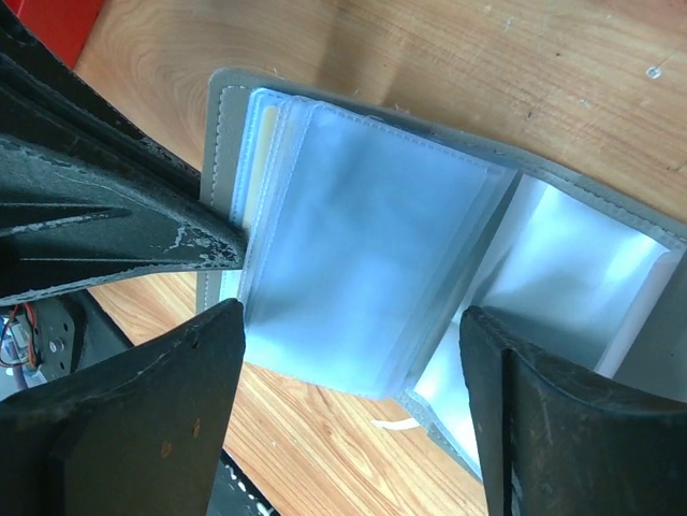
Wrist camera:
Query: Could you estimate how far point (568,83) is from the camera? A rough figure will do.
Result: 12cm
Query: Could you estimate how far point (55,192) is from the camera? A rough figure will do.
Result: 12cm
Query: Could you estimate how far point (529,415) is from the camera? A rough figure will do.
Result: 8cm
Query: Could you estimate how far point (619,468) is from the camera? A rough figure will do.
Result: 5cm
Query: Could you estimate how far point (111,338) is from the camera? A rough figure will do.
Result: 32cm
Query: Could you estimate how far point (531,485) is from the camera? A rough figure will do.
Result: 8cm
